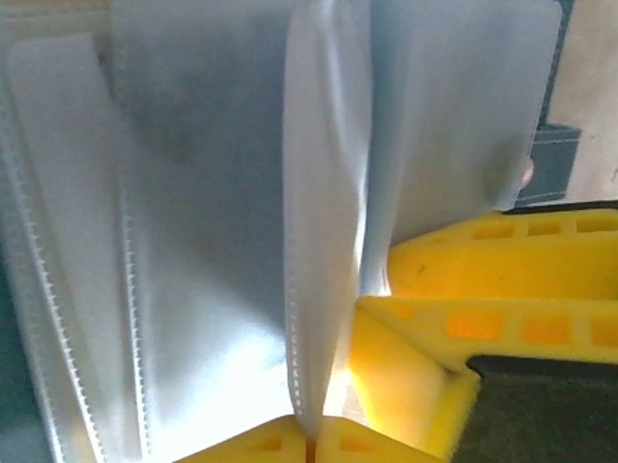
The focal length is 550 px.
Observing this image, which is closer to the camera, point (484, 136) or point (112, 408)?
point (112, 408)

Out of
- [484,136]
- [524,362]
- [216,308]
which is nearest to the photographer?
[524,362]

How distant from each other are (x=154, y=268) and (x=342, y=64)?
0.05 meters

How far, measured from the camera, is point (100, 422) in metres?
0.10

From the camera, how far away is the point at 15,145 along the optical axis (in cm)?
7.7

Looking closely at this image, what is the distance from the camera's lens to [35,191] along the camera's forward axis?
0.264ft

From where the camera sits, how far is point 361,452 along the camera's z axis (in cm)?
7.6

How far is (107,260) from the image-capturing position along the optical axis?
0.09 m

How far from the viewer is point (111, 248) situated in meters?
0.09

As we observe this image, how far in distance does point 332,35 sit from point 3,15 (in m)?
0.05

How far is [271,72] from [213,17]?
1.4cm

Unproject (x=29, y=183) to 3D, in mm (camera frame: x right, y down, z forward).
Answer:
(-41, -7, 80)

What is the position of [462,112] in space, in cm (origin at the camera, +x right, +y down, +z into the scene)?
(3.5, -2.7, 12.7)

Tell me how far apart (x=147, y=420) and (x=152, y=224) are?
40 millimetres

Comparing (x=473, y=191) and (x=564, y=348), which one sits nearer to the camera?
(x=564, y=348)

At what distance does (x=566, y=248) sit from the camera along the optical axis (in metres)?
0.12

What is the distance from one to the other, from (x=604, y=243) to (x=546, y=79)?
0.158 feet

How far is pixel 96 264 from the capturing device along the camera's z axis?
0.289ft

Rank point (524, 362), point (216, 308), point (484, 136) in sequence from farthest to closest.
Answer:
point (484, 136), point (216, 308), point (524, 362)

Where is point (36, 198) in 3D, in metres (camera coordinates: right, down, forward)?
(-0.041, -0.005, 0.081)

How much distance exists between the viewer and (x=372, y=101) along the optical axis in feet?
0.37

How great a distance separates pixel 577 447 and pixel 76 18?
9.4 cm

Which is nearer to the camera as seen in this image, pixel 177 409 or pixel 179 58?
pixel 179 58
